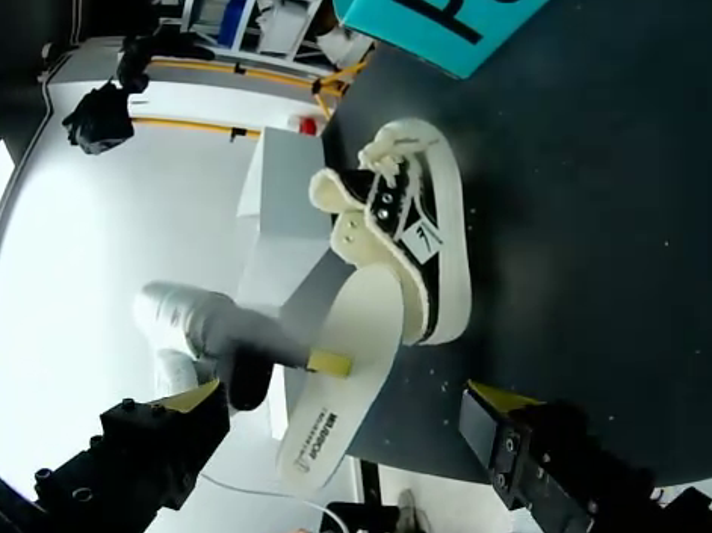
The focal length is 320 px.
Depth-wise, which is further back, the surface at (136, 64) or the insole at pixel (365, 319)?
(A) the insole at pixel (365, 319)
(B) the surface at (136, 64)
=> B
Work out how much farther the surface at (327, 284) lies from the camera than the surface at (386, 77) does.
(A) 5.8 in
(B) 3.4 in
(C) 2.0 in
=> A
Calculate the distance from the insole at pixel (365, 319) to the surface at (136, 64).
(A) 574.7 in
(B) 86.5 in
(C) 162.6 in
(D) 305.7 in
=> B
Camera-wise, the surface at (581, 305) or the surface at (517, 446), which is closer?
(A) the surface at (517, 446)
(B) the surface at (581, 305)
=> A
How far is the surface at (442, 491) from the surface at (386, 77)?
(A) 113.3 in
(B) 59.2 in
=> B
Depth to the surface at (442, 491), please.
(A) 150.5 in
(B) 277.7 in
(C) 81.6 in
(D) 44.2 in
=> D
